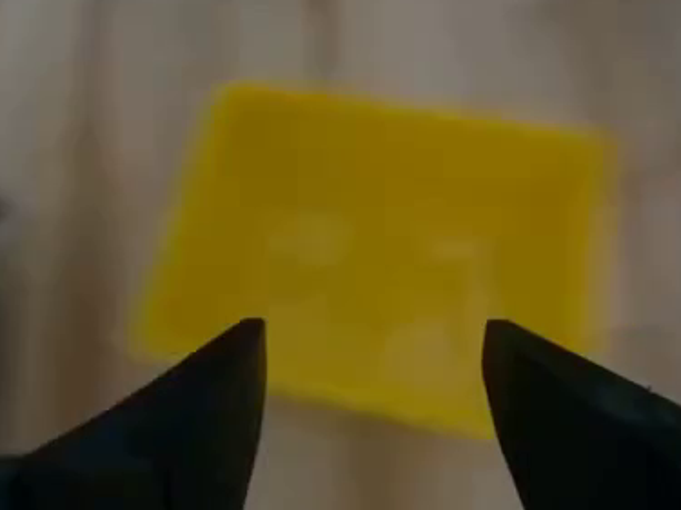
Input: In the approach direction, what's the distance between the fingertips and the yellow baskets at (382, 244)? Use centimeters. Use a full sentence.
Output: The fingertips would draw level with the yellow baskets after a forward move of 17.5 cm.
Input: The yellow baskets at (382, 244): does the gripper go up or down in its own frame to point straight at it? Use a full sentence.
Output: In the gripper's frame, the vertical direction toward the yellow baskets at (382, 244) is down.
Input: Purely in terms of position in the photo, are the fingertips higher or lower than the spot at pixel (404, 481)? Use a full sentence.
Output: The fingertips are higher in the photo.
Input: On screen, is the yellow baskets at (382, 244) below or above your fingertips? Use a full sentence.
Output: The yellow baskets at (382, 244) appears above the fingertips in the picture.
